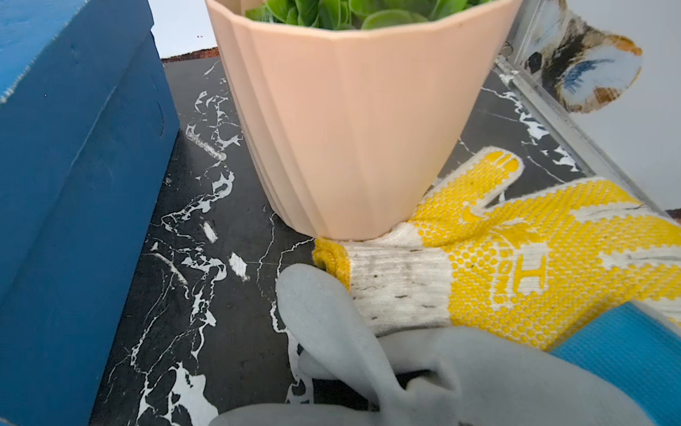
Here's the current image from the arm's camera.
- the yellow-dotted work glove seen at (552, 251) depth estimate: 20 centimetres
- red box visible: no
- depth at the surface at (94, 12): 17 centimetres
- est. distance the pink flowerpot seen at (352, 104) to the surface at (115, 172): 14 centimetres
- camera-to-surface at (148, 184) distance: 22 centimetres
